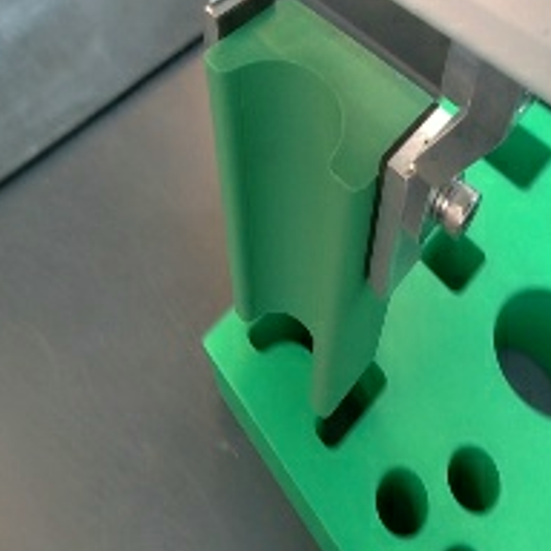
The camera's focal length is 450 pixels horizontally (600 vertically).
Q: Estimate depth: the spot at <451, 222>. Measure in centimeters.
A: I'd say 11.0 cm.
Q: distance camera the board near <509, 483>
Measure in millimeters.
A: 183 mm.
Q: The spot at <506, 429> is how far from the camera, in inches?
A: Its depth is about 7.6 in.
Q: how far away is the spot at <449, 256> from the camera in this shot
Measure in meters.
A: It's about 0.252 m away.
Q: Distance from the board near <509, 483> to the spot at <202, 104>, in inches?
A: Roughly 11.8 in.
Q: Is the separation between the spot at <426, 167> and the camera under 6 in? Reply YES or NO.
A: YES
